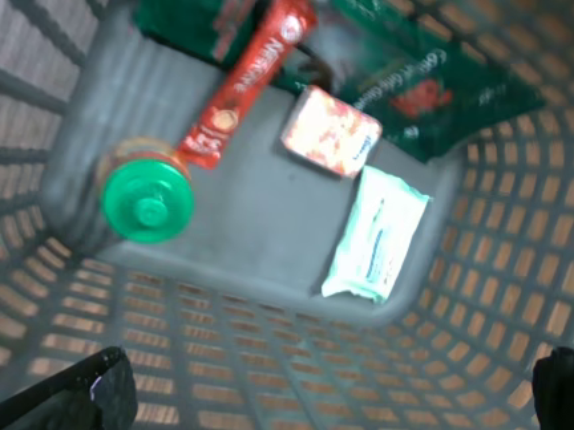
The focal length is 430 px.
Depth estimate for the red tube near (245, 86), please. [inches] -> 12.4 inches
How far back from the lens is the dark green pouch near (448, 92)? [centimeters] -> 32.8 centimeters
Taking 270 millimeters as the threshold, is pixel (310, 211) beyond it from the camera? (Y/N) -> Y
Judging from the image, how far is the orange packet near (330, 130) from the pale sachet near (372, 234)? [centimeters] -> 10.7 centimeters
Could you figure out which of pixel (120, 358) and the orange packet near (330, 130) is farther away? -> The orange packet near (330, 130)
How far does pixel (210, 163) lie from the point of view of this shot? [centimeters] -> 36.0 centimeters
